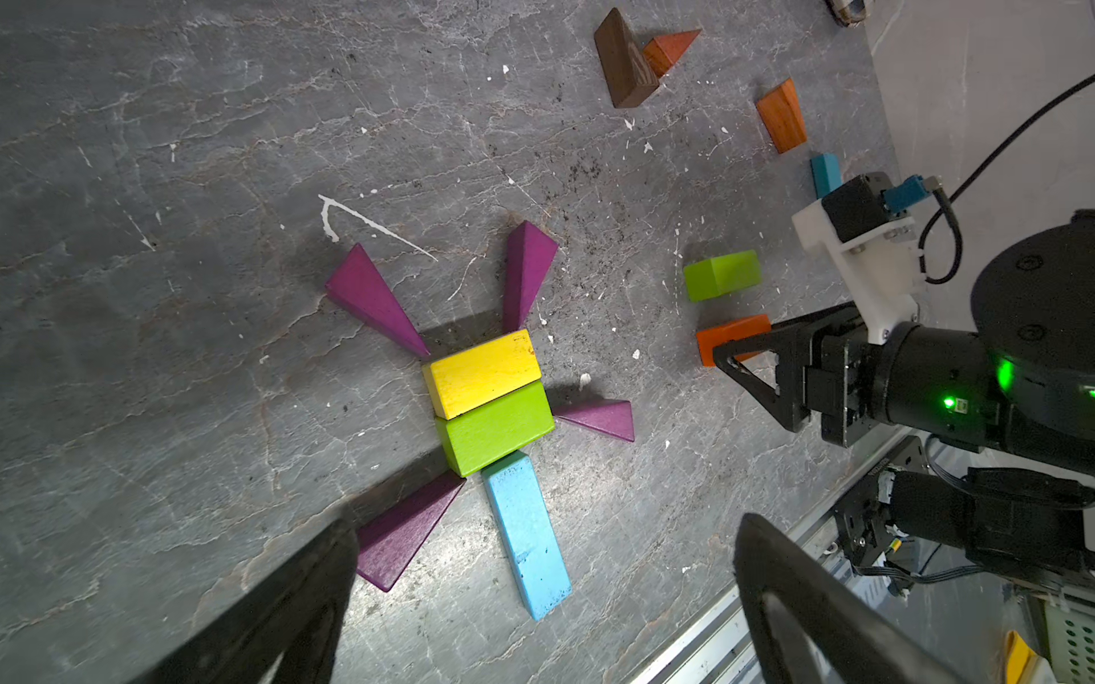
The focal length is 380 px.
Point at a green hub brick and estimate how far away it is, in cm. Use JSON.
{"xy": [497, 428], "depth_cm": 21.0}
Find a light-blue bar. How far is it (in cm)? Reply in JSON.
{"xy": [528, 534], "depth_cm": 22.8}
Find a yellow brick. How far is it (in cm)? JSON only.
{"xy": [483, 374], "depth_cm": 21.0}
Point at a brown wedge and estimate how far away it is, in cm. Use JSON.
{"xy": [623, 58], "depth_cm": 29.7}
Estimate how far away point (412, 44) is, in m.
0.243
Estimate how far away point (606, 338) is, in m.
0.287
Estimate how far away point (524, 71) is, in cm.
28.0
